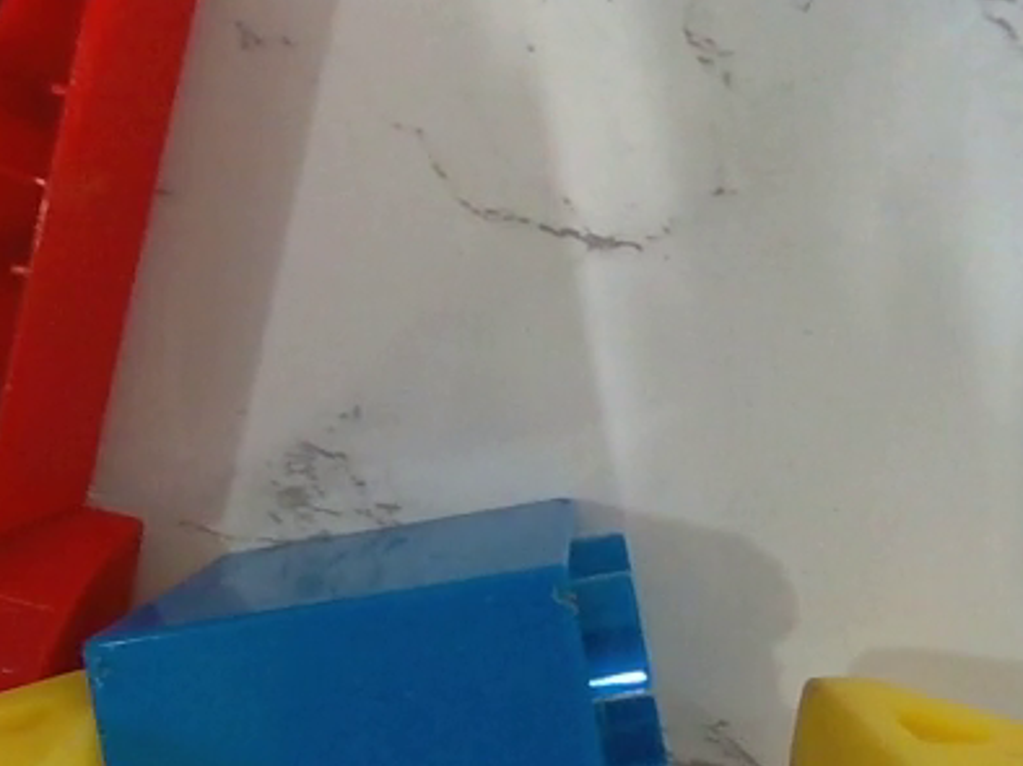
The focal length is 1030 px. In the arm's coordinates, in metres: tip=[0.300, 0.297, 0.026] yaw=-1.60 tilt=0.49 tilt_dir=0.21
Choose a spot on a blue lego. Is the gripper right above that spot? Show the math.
Blue lego: at (380, 738)
Going straight down, the gripper lands at: (476, 727)
Gap right in the image ≈ -0.005 m
Gap up in the image ≈ 0.005 m
Image right, in the arm's axes = (cos(yaw), sin(yaw)) = (cos(-1.60), sin(-1.60)) = (-0.029, -1.000)
Image up, in the arm's axes = (-sin(yaw), cos(yaw)) = (1.000, -0.029)
Move = gap right × image right + gap up × image up = -0.005 × (-0.029, -1.000) + 0.005 × (1.000, -0.029) = (0.005, 0.005) m
Goal = tip + move = (0.300, 0.297) + (0.005, 0.005) = (0.305, 0.302) m
Length of the move = √(0.005² + 0.005²) = 0.007 m
Lined up (within 0.02 m)? 0.007 < 0.02, so yes
